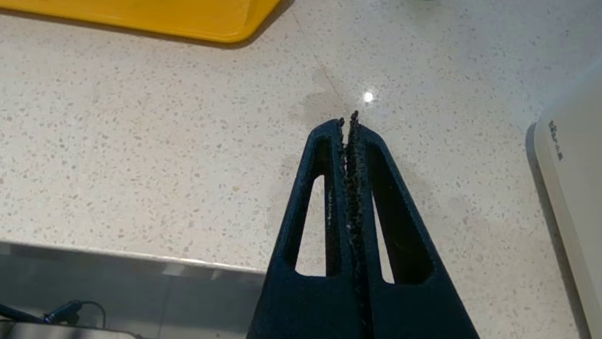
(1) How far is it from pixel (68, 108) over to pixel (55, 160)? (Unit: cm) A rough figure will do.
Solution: around 5cm
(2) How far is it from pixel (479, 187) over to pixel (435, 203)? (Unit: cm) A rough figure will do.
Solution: around 4cm
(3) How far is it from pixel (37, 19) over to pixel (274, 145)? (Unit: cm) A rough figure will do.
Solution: around 24cm
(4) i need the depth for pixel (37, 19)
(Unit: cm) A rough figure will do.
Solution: around 41cm
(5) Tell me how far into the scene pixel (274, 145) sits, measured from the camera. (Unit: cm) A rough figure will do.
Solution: around 37cm
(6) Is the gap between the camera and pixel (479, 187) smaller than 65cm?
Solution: yes
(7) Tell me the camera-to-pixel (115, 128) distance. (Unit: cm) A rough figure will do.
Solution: around 37cm
